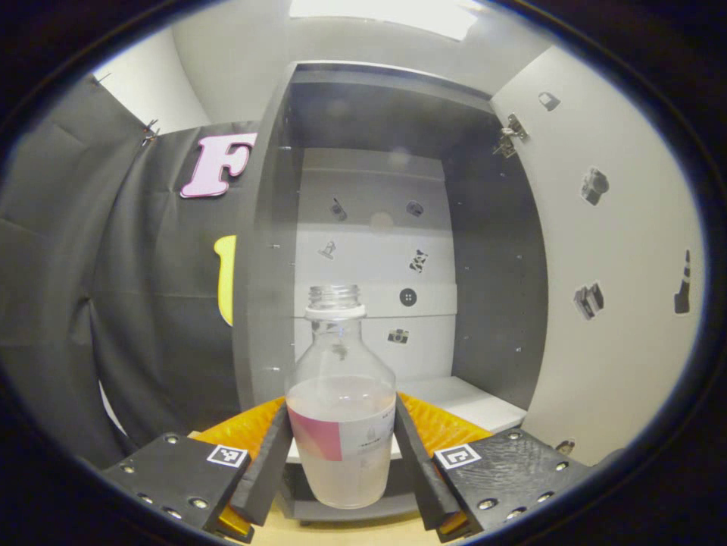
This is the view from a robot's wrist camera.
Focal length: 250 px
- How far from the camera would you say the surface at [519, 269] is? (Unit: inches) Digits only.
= 12.9
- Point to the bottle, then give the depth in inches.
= [341, 425], 3.6 inches
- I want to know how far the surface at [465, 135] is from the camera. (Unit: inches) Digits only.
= 16.4
